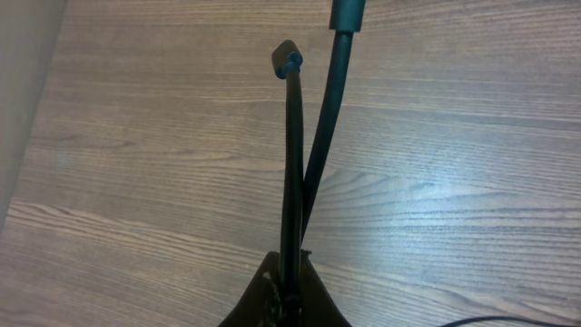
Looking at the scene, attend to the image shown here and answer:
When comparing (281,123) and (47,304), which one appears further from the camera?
(47,304)

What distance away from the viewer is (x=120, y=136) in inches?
18.71

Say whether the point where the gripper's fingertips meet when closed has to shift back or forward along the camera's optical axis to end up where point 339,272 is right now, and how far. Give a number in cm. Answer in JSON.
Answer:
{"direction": "forward", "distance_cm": 27.7}

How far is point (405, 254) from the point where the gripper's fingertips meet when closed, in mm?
310

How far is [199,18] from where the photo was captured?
48.3 centimetres

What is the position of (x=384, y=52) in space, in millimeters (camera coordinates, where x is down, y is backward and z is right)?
(-156, -409, 129)

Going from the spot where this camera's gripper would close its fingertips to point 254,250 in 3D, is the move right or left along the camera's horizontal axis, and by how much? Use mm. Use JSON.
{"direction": "left", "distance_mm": 49}

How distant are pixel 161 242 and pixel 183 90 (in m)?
0.235

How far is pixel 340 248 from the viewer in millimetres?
377

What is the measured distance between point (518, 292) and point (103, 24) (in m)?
0.740

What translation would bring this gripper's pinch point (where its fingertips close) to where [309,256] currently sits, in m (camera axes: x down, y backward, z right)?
(0.086, -0.288, 0.024)

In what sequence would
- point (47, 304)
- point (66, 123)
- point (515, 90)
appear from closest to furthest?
1. point (515, 90)
2. point (47, 304)
3. point (66, 123)

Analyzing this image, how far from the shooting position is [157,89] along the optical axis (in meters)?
0.476

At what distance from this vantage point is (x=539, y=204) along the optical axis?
0.340 metres

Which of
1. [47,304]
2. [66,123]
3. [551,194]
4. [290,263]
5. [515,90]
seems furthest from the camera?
[66,123]

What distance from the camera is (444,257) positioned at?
13.82 inches

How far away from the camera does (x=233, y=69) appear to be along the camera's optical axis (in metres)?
0.453

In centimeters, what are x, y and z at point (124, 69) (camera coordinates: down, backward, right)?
(-16.1, -49.7, -28.3)

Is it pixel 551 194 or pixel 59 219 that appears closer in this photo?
pixel 551 194

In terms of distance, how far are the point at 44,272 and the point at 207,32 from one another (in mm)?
462

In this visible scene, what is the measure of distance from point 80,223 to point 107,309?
139 mm

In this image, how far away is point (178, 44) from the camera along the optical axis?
48.3cm

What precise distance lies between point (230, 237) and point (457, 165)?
12.28 inches

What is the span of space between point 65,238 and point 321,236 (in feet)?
1.337

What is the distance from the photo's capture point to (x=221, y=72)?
0.457 meters

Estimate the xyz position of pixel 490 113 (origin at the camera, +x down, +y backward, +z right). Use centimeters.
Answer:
(-6.3, -36.7, 25.0)

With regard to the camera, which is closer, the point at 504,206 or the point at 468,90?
the point at 504,206
